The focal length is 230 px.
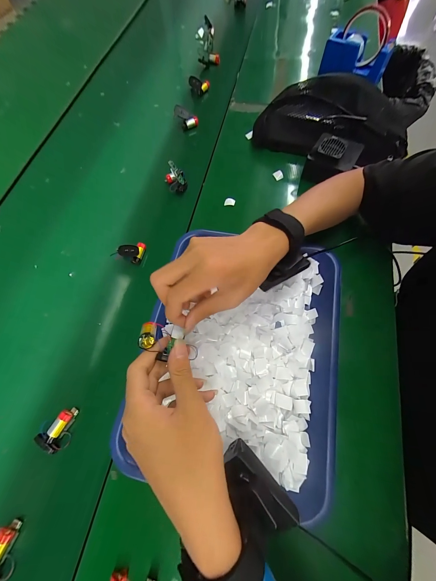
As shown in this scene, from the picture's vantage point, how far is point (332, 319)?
30.1 cm

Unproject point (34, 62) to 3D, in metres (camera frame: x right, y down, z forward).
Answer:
(-0.490, -0.609, 0.605)

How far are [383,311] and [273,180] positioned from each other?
1.005ft

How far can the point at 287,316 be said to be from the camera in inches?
13.06

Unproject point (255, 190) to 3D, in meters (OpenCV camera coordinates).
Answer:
(0.075, -0.200, 0.457)

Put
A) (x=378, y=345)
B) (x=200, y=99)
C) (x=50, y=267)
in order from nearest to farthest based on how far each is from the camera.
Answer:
1. (x=378, y=345)
2. (x=50, y=267)
3. (x=200, y=99)

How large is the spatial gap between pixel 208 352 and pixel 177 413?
136mm

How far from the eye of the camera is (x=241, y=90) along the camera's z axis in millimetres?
657

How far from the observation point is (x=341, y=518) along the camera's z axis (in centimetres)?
24.7

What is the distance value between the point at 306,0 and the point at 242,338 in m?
1.184

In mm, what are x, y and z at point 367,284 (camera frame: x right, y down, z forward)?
(231, -9, 349)

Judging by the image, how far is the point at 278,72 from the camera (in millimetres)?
643

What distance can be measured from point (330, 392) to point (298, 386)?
38mm

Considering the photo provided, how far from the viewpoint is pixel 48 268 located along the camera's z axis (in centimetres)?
40.4

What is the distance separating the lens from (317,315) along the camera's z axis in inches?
12.69

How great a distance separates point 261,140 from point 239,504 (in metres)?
0.557

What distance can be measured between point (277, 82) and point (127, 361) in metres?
0.866

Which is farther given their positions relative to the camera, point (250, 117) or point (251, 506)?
point (250, 117)

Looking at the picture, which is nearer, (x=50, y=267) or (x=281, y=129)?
(x=50, y=267)

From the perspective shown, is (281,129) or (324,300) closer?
(324,300)

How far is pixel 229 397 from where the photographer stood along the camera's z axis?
292 mm

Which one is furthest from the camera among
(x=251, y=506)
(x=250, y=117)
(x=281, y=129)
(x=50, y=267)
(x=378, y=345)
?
(x=250, y=117)

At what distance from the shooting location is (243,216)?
1.499ft
